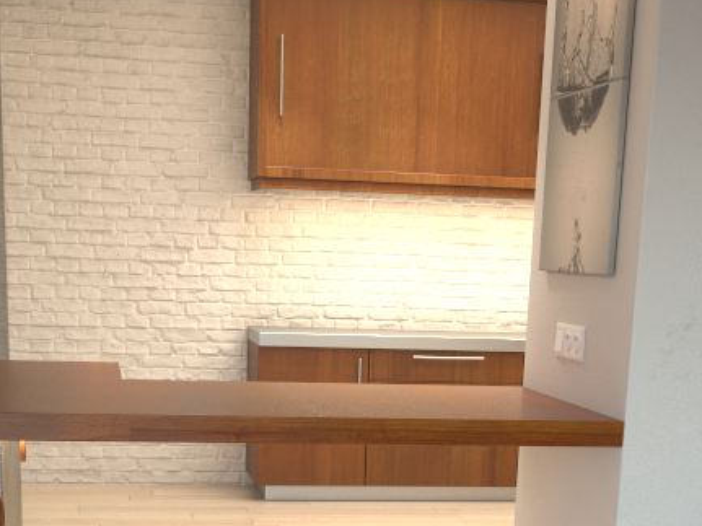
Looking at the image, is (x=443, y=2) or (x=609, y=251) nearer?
(x=609, y=251)

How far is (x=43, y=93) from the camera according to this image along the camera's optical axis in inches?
319

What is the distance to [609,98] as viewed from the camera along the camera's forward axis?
13.9ft

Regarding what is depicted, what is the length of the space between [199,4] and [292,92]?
2.53 feet

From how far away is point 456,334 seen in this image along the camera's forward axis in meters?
8.13

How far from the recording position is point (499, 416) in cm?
403

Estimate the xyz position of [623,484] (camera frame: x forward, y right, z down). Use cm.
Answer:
(400, 77, 61)

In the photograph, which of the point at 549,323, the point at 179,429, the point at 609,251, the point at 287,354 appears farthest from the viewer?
the point at 287,354

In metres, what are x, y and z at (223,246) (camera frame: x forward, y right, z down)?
(8.27, -0.71, -0.08)

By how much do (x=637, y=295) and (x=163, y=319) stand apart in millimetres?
4609

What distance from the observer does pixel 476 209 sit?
335 inches

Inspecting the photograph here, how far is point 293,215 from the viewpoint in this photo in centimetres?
834

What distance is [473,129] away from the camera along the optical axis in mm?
8116

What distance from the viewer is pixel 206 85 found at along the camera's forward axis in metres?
8.25

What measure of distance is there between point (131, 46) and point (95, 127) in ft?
1.52

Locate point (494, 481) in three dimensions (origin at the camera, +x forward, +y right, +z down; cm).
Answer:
(794, 81, 119)

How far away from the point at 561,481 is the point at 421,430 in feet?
2.65

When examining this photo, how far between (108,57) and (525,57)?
2.24 m

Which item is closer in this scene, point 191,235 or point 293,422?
point 293,422

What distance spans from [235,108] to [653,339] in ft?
15.2

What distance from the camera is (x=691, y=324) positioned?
402cm

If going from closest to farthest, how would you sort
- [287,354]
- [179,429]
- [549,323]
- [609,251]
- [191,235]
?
[179,429] → [609,251] → [549,323] → [287,354] → [191,235]
